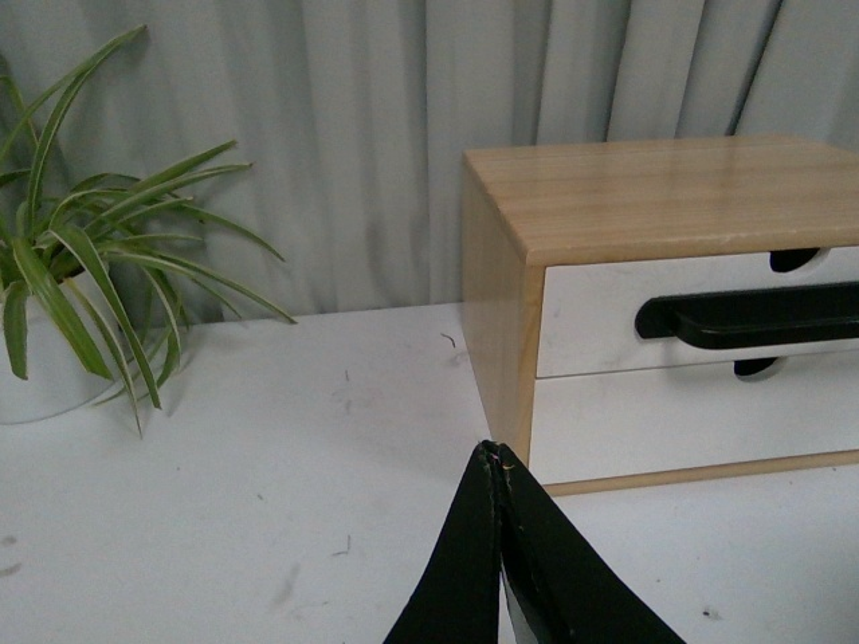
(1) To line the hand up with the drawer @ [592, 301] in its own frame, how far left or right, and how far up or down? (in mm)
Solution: Right 89 millimetres, down 76 millimetres
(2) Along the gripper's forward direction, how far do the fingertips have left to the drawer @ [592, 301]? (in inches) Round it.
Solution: 8 inches
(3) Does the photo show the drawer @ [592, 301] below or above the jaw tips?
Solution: Above
